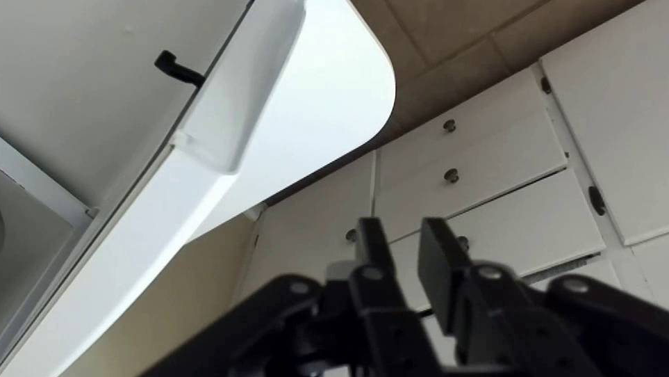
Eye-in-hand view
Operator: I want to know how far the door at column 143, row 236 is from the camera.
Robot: About 10.6 inches from the camera.
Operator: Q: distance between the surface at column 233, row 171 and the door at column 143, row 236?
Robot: ~2.5 inches
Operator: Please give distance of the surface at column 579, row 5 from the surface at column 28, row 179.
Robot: Roughly 48.3 inches in a straight line.
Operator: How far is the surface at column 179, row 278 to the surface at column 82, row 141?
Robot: Straight line: 32.8 inches.
